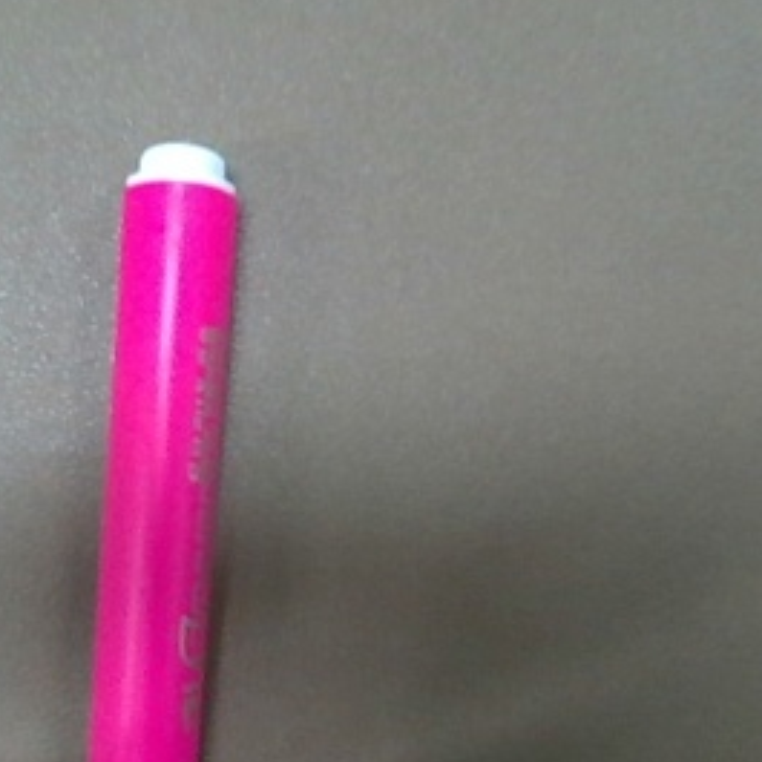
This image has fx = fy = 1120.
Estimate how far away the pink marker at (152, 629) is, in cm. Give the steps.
True span ≈ 1.5 cm
Edges: (95, 626), (207, 633)
Span in the image = sqrt((207 - 95)^2 + (633 - 626)^2) = 112 px
Distance = focal length * true span / span in the image = 1120 * 1.5 / 112 = 15.0 cm
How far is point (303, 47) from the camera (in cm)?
15.5
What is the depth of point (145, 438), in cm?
14.3
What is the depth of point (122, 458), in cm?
14.5
